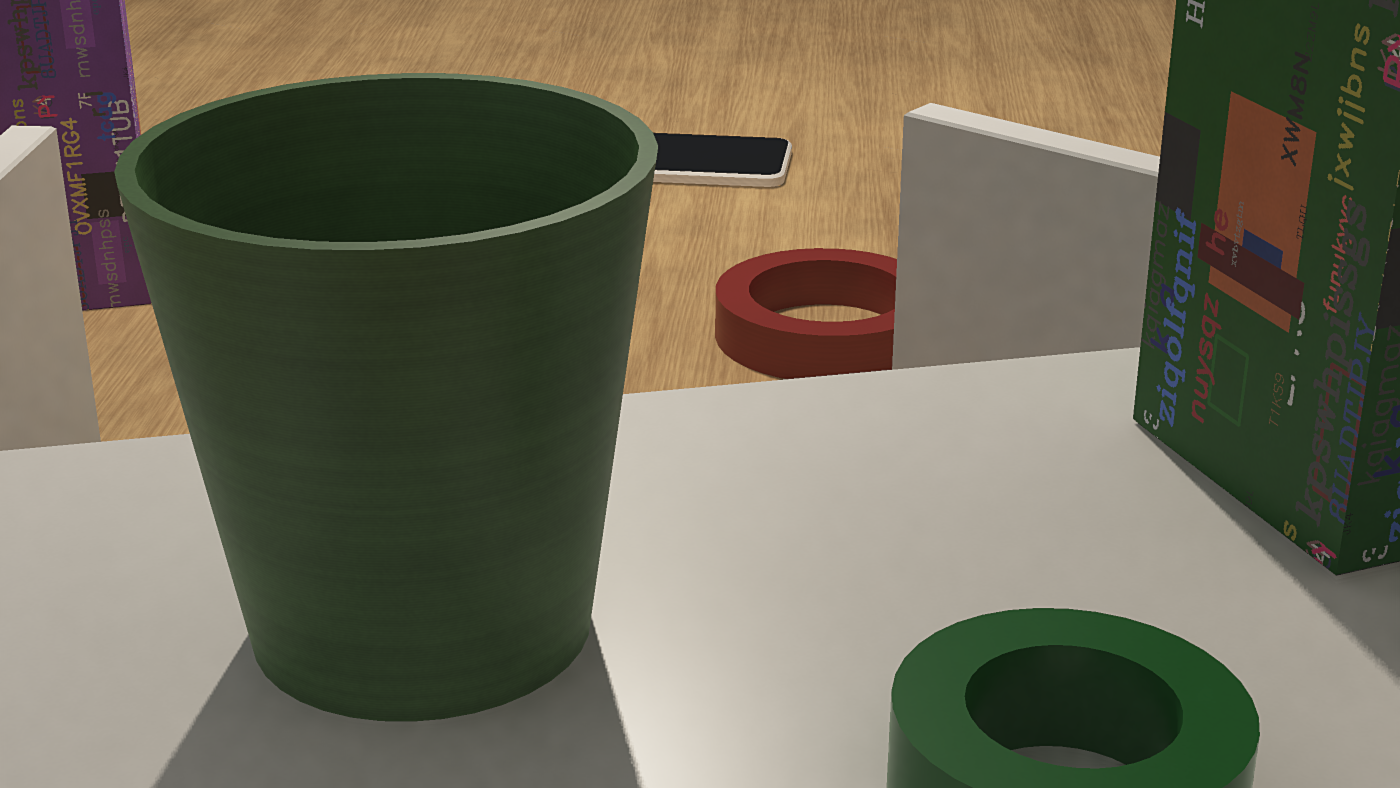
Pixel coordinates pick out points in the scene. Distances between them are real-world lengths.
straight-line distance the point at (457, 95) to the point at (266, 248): 3 inches
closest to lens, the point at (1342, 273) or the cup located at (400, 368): The cup located at (400, 368)
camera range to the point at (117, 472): 16 inches
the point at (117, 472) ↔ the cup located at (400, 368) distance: 5 inches
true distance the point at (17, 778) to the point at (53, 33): 28 inches
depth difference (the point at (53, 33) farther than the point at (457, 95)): 24 inches
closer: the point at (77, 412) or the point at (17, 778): The point at (17, 778)
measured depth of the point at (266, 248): 11 inches
